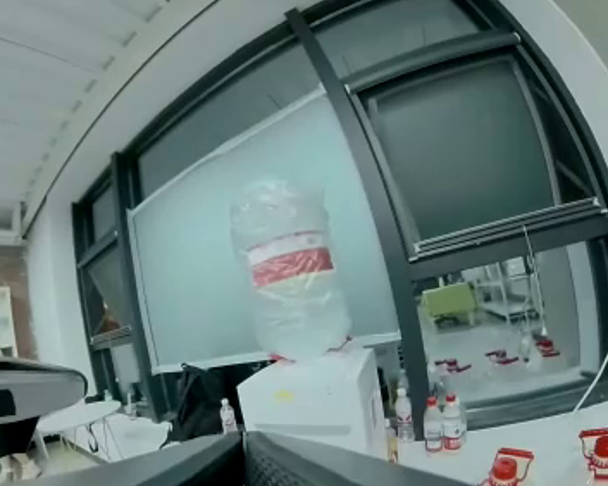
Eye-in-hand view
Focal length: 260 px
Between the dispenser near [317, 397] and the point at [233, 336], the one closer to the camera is the dispenser near [317, 397].
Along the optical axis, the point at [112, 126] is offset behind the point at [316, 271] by 1.2 m.
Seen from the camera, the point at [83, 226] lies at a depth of 2.3 m.
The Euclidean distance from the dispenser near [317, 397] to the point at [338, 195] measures 1.0 m.
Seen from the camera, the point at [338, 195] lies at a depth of 1.3 m.
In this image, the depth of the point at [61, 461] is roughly 1.2 m.
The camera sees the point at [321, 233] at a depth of 0.7 m.
